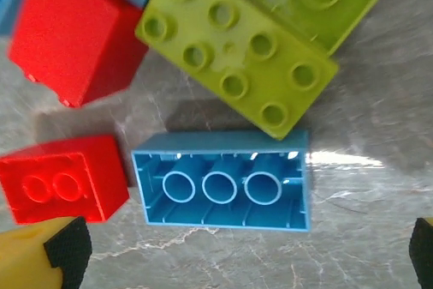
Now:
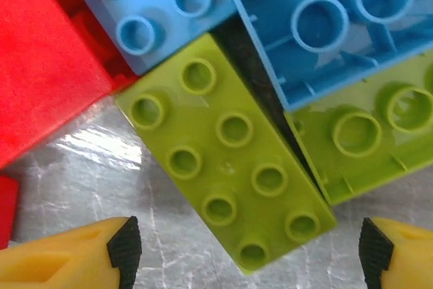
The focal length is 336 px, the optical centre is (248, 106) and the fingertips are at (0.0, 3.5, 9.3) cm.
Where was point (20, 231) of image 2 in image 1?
[129, 178]
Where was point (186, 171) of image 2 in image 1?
[199, 64]
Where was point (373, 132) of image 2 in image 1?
out of view
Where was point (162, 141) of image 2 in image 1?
[173, 46]
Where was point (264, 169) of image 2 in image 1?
[255, 36]
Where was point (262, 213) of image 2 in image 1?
[269, 75]
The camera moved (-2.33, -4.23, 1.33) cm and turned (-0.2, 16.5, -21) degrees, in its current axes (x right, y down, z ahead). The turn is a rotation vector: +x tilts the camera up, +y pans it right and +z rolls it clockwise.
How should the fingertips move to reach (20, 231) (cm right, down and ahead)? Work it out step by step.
Same point in image 1: (129, 178)
Lens distortion: small
Without the rotation = (129, 178) rotated by (0.2, -16.5, 21) degrees = (-16, 114)
Parallax in y = 114 − 231 = -117 px
Pixels from centre = 114 − 106 = 8 px
Depth = (focal length × move down − pixels from centre × move ahead) ÷ parallax = (336 × (-4.23) − 8 × 1.33) ÷ (-117) = (-1421.28 − 10.64) ÷ (-117) = -1431.92 ÷ (-117) = 12.2 cm
Right of the camera = (x − centre x) × depth ÷ focal length = (20 − 248) × 12.2 ÷ 336 = -8.3 cm
Down from the camera = (y − centre y) × depth ÷ focal length = (231 − 106) × 12.2 ÷ 336 = 4.5 cm
From the fingertips = (right, down, depth) − fingertips = (-8.3, 4.5, 12.2) − (0.0, 3.5, 9.3) = (-8.3, 1.0, 2.9) cm
Between the fingers? no
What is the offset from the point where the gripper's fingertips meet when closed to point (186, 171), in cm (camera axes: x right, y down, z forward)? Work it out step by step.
Same point in image 1: (199, 64)
Lens distortion: small
Without the rotation = (199, 64) rotated by (0.2, -16.5, 21) degrees = (116, 25)
Parallax in y = 25 − 171 = -146 px
Pixels from centre = 25 − 106 = -81 px
Depth = (focal length × move down − pixels from centre × move ahead) ÷ parallax = (336 × (-4.23) − (-81) × 1.33) ÷ (-146) = (-1421.28 − (-107.73)) ÷ (-146) = -1313.55 ÷ (-146) = 9.0 cm
Right of the camera = (x − centre x) × depth ÷ focal length = (186 − 248) × 9.0 ÷ 336 = -1.7 cm
Down from the camera = (y − centre y) × depth ÷ focal length = (171 − 106) × 9.0 ÷ 336 = 1.7 cm
From the fingertips = (right, down, depth) − fingertips = (-1.7, 1.7, 9.0) − (0.0, 3.5, 9.3) = (-1.7, -1.8, -0.3) cm
Between the fingers? maybe
